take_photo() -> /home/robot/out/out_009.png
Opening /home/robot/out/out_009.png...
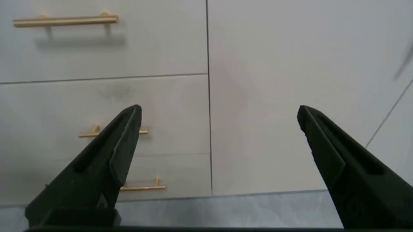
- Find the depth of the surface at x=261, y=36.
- 316 millimeters
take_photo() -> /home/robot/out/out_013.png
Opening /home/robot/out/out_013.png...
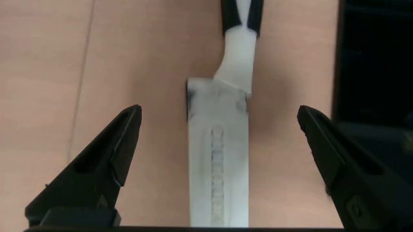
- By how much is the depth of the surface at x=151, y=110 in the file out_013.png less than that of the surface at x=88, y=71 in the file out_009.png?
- 179 millimeters
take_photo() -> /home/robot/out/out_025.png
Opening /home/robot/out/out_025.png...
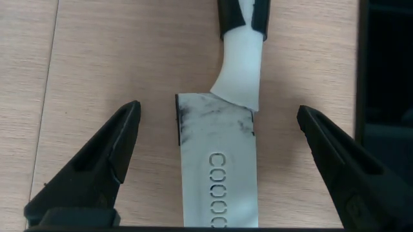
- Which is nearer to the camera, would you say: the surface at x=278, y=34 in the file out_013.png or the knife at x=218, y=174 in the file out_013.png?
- the knife at x=218, y=174 in the file out_013.png
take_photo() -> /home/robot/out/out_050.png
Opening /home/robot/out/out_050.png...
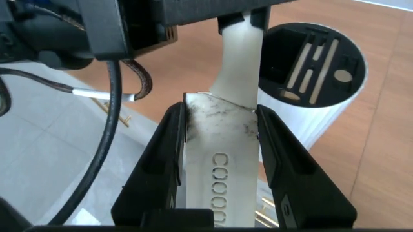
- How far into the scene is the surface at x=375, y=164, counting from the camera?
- 383 millimeters
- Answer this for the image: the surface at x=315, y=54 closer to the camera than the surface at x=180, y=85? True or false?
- true
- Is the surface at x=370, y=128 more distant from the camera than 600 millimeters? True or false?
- false
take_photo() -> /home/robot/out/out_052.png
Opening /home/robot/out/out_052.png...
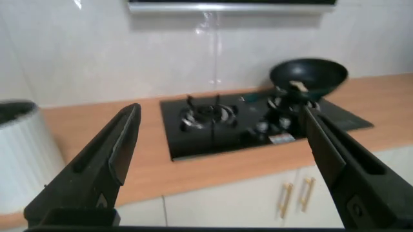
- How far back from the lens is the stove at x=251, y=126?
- 726 millimeters
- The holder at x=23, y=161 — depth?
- 410 millimeters
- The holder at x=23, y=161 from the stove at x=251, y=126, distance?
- 612 millimeters
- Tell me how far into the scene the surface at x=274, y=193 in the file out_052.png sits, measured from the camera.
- 612 millimeters
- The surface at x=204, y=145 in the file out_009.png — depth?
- 490 millimeters
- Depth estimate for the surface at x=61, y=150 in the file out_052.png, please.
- 606 millimeters
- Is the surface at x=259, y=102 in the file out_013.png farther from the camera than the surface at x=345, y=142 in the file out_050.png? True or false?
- false
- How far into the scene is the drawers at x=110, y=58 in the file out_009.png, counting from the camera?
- 334 millimeters
